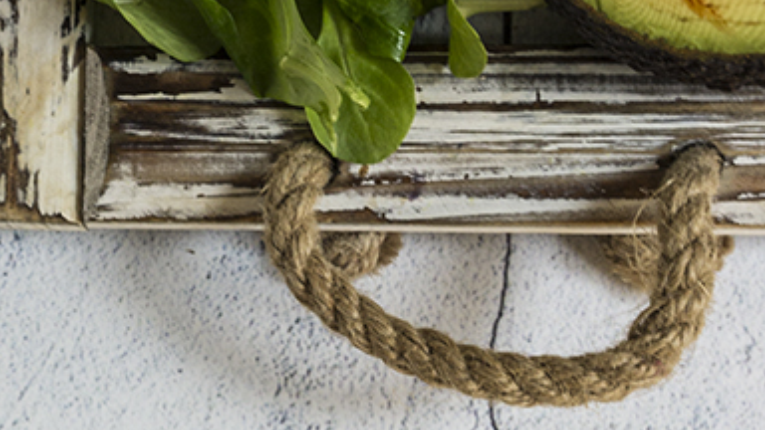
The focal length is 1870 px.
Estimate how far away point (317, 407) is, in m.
0.394
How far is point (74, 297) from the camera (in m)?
0.393
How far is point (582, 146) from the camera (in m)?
0.362
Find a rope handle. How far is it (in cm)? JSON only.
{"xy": [507, 367], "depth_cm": 34.9}
